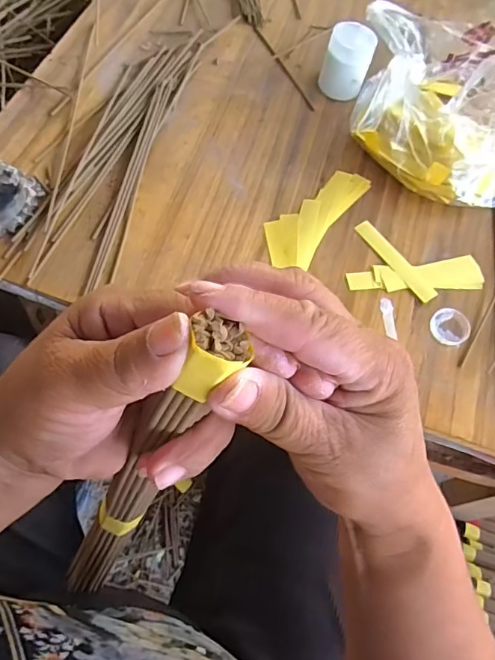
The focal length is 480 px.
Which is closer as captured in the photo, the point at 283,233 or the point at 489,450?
the point at 489,450

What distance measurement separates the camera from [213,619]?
368 mm

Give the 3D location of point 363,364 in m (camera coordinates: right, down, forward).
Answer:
(0.040, 0.012, 0.165)

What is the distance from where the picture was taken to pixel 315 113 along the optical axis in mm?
589

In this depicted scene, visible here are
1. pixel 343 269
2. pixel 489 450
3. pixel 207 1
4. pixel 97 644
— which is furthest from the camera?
pixel 207 1

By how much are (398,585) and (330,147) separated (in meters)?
0.485

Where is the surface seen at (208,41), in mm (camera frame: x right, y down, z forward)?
(-50, -367, 614)

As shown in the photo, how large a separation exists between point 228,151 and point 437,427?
36.7cm

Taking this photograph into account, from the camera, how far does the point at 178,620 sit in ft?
1.157

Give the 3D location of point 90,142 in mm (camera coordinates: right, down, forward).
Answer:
(-170, -202, 520)

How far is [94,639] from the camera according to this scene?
0.226 m

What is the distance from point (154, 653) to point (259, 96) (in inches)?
22.51

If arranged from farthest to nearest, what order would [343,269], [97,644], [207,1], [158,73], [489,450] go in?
[207,1] → [158,73] → [343,269] → [489,450] → [97,644]

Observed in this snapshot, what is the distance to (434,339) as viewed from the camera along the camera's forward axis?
0.474m

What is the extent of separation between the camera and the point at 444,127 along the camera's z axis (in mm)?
479

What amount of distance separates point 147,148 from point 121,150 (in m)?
0.028

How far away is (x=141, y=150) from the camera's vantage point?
0.527 m

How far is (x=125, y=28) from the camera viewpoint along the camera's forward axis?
2.010 feet

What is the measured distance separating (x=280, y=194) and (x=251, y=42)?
246 mm

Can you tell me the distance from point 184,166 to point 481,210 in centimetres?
33.9

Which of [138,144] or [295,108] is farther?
[295,108]

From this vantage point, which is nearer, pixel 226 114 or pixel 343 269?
pixel 343 269

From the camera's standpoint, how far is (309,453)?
0.172m
